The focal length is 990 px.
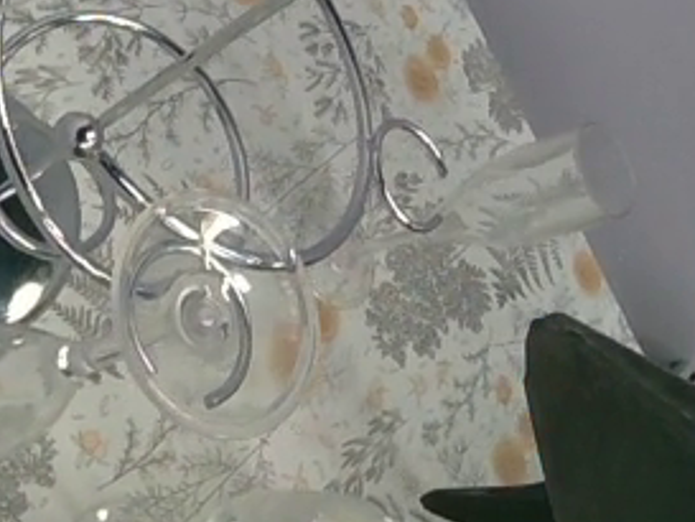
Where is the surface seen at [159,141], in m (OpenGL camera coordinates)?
(-0.116, 0.074, -0.600)

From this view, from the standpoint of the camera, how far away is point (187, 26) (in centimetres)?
63.7

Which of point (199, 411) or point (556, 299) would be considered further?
point (556, 299)

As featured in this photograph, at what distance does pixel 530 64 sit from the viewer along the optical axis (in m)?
0.925

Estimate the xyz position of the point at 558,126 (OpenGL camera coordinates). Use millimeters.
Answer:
(194, 126, -936)

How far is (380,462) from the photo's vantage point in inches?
26.43

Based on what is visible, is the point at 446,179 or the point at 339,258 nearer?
the point at 339,258

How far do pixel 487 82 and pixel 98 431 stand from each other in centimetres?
48.6

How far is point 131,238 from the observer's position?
254 mm

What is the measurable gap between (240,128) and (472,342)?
0.248 meters

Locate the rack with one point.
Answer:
[156, 75]

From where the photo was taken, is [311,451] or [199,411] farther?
[311,451]

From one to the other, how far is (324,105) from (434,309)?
17.0 centimetres

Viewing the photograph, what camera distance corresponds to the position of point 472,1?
92.4 centimetres

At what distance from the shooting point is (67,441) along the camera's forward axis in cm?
51.4

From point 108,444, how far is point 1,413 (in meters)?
0.073

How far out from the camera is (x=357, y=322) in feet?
2.250

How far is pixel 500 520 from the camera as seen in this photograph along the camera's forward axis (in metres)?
0.434
